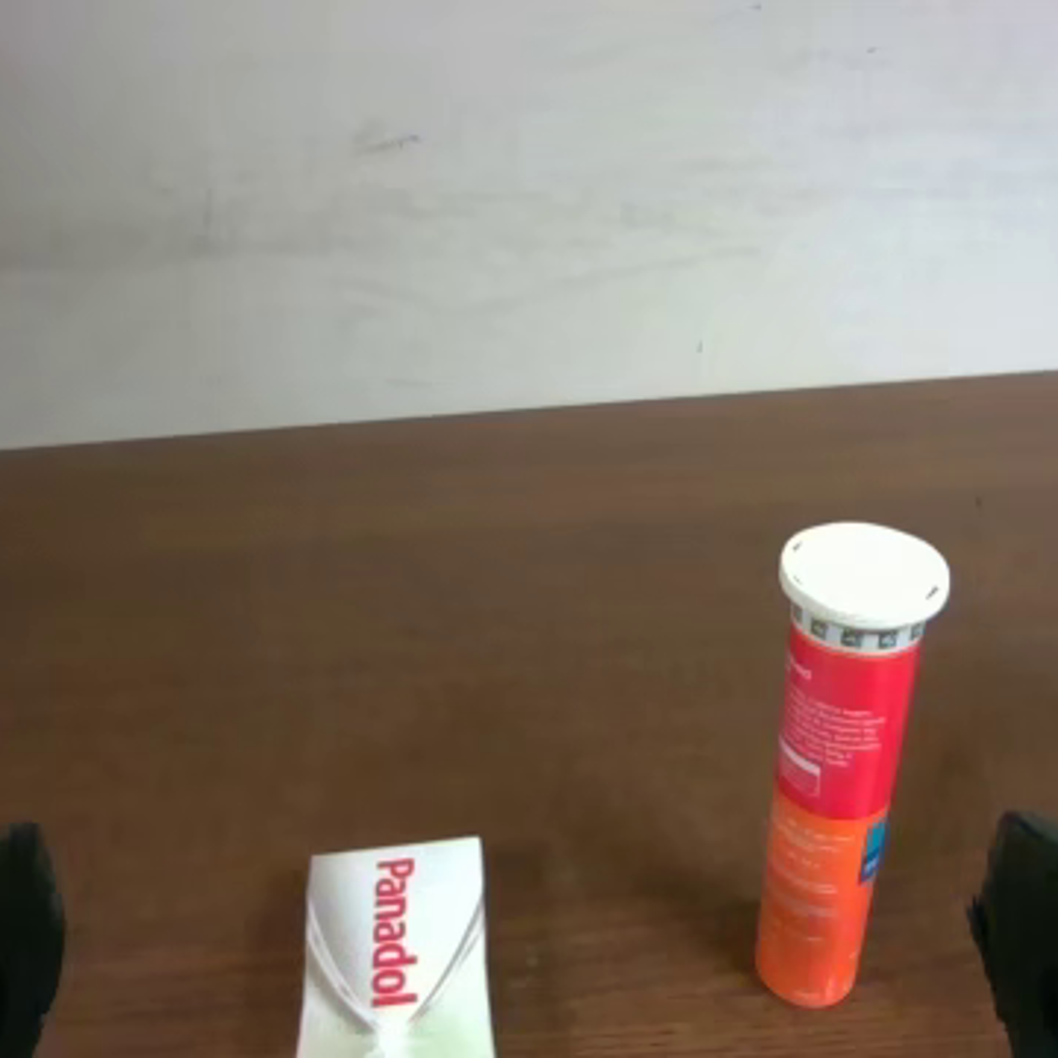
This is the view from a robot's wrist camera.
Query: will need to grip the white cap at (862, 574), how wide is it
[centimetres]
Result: I'd say 3.5 cm.
